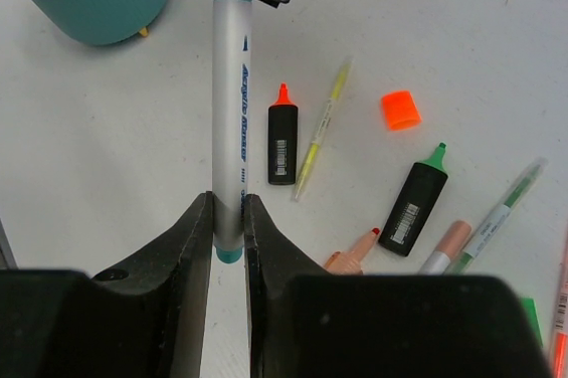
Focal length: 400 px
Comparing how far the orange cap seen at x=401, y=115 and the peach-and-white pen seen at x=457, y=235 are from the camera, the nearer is the peach-and-white pen.
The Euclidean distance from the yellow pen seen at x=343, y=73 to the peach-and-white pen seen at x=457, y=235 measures 0.175 m.
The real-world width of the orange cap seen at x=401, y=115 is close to 0.027 m.
